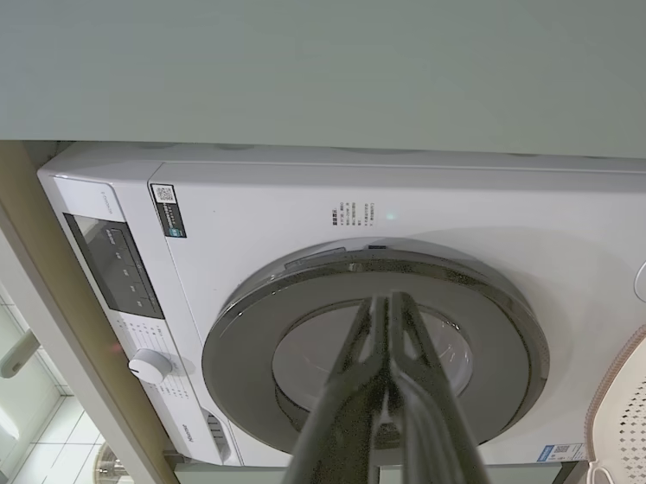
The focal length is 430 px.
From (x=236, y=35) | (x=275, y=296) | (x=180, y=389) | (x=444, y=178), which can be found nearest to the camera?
(x=236, y=35)

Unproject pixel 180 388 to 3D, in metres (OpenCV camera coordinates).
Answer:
(-0.223, 0.233, 0.708)

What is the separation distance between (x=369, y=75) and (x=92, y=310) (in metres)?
0.516

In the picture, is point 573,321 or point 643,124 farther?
point 573,321

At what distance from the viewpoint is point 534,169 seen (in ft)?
1.458

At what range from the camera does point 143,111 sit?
439 millimetres

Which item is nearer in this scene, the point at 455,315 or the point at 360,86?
the point at 360,86

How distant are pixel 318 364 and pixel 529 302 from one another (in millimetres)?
316

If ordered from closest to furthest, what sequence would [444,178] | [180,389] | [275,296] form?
[444,178]
[275,296]
[180,389]

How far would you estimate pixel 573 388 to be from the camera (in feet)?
2.087

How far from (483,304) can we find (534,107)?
0.233 metres

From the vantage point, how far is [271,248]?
1.663 feet

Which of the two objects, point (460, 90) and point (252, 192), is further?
point (252, 192)

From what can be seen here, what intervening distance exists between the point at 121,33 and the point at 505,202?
41.1 cm

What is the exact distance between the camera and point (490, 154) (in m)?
0.456

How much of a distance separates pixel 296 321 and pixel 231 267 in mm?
108

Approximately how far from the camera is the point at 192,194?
481 mm

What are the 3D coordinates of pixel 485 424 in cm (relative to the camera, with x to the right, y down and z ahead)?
(26.3, 29.9, 65.9)

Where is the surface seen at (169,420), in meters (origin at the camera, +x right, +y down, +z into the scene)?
(-0.264, 0.312, 0.779)

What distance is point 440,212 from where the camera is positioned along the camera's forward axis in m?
0.460

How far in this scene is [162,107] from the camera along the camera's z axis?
0.435 m

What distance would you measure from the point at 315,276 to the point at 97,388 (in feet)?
1.395

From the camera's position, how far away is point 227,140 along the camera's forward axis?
0.444 m
